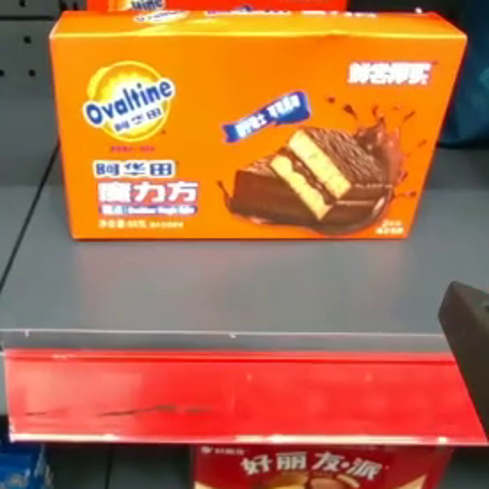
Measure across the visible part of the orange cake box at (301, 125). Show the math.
Physical size ≈ 17.8 cm
Edge pixels: (59, 125), (440, 125)
Size in the image = 440 - 59 = 381 px
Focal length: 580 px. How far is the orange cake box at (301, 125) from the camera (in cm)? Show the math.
Distance from the camera = focal length · physical size / size in the image = 580 · 17.8 / 381 = 27.1 cm
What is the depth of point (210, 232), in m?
0.302
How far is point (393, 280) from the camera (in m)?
0.286
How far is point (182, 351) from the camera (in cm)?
25.0
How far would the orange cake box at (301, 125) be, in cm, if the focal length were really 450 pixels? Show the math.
Distance from the camera = focal length · physical size / size in the image = 450 · 17.8 / 381 = 21.0 cm
